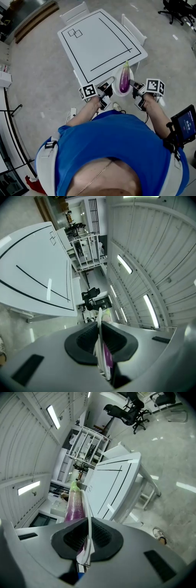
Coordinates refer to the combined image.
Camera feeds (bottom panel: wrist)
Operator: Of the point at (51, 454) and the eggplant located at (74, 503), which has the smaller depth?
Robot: eggplant located at (74, 503)
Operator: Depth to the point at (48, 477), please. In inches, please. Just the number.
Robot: 112.3
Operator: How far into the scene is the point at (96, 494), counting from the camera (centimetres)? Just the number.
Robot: 59.8
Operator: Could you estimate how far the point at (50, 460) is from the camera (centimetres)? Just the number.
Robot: 250.8
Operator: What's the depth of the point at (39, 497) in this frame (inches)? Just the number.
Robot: 97.2
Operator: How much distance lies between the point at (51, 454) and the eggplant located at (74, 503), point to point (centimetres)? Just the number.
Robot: 396.3
